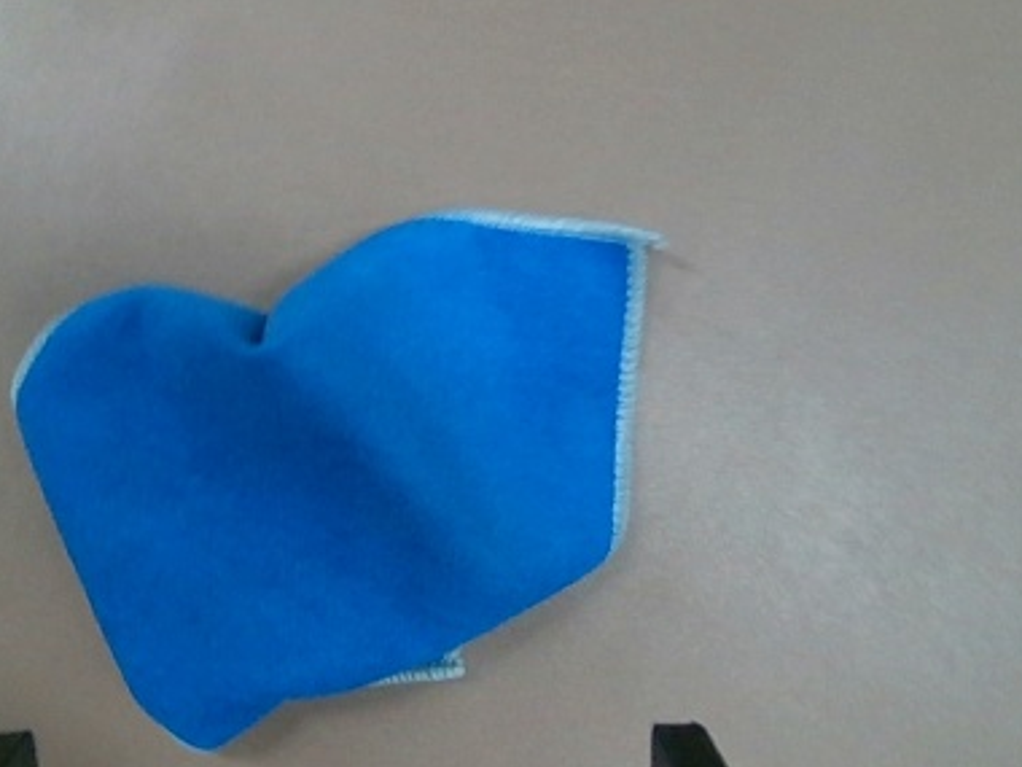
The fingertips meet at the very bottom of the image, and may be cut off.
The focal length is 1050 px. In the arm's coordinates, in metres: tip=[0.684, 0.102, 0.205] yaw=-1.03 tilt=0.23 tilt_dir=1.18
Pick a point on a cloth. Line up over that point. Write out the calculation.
Cloth: pixel (332, 477)
Spot straight below the gripper: (460, 576)
Gap right in the image ≈ -0.043 m
Gap up in the image ≈ 0.034 m
Image right, in the arm's axes = (cos(yaw), sin(yaw)) = (cos(-1.03), sin(-1.03)) = (0.515, -0.857)
Image up, in the arm's axes = (-sin(yaw), cos(yaw)) = (0.857, 0.515)
Move = gap right × image right + gap up × image up = -0.043 × (0.515, -0.857) + 0.034 × (0.857, 0.515) = (0.007, 0.054) m
Goal = tip + move = (0.684, 0.102) + (0.007, 0.054) = (0.691, 0.156) m
Length of the move = √(0.007² + 0.054²) = 0.054 m
Lined up before the move (within 0.02 m)? 0.054 ≥ 0.02, so no
